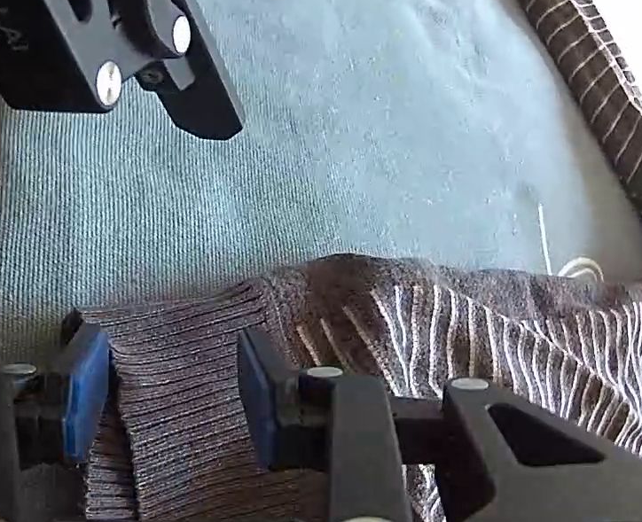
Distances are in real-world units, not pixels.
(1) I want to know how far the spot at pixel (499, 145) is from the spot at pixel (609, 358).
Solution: Approx. 13 cm
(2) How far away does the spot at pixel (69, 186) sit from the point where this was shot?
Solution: Approx. 20 cm
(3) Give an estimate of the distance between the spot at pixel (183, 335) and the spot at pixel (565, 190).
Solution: Approx. 27 cm
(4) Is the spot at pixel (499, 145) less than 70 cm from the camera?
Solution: Yep
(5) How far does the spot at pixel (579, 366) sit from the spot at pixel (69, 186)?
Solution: Approx. 23 cm
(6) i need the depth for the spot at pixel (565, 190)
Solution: Approx. 38 cm
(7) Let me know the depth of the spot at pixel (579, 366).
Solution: Approx. 29 cm
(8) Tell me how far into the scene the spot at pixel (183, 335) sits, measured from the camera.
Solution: Approx. 20 cm
